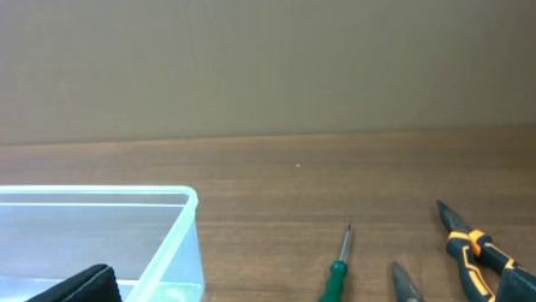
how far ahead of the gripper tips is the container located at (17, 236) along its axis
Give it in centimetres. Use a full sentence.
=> Only counting the approach direction, the container located at (17, 236) is forward of the fingertip plane by 21.1 cm.
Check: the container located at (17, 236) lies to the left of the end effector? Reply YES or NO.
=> YES.
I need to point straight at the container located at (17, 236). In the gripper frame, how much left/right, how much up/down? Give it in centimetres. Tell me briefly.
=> Shift 26.7 cm to the left and 15.2 cm down.
